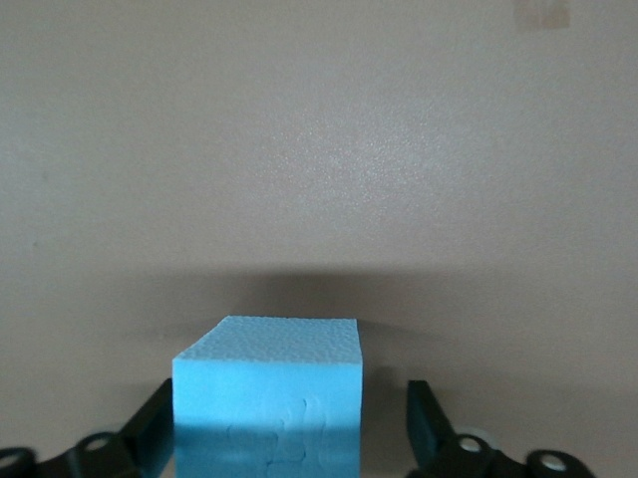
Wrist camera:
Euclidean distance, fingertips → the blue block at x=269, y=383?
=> Approximately 5.6 centimeters
